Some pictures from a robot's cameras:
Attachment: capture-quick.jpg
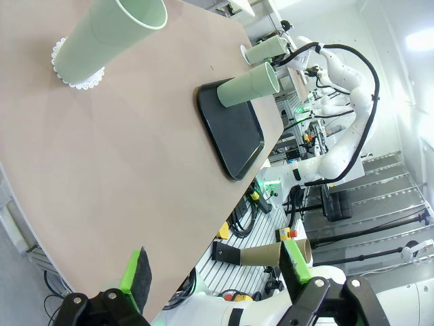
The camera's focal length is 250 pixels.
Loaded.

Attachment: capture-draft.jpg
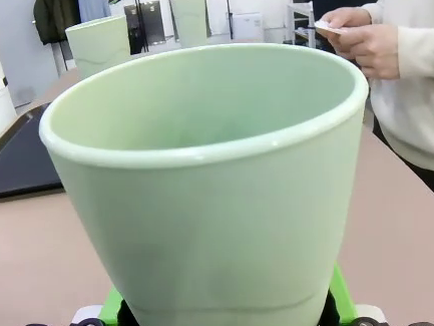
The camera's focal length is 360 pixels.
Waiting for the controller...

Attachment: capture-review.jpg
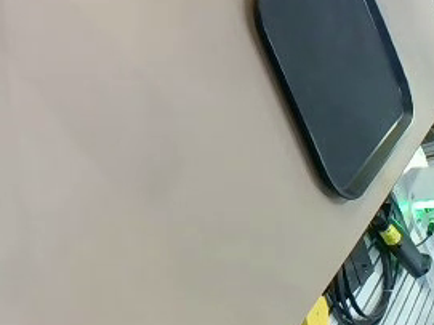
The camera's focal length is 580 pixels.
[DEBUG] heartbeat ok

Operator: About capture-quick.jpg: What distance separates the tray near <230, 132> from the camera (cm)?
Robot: It's about 68.4 cm away.
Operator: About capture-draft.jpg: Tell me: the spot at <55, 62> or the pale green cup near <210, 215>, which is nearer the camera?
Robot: The pale green cup near <210, 215> is closer to the camera.
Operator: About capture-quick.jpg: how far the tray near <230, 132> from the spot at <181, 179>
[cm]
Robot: I get 27.3 cm.
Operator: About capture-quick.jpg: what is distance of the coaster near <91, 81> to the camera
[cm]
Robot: The camera is 32.8 cm from the coaster near <91, 81>.
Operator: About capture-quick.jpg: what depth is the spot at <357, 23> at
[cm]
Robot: I'd estimate 342.3 cm.
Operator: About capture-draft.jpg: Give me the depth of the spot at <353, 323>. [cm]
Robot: 9.2 cm or so.
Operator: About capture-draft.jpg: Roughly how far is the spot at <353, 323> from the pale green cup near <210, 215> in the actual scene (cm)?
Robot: The distance is about 6.1 cm.
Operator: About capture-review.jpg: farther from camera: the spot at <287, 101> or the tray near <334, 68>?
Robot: My answer is the tray near <334, 68>.
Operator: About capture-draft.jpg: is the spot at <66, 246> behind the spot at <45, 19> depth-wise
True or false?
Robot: False
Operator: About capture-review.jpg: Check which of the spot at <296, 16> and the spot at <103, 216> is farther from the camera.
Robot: The spot at <296, 16> lies farther out.
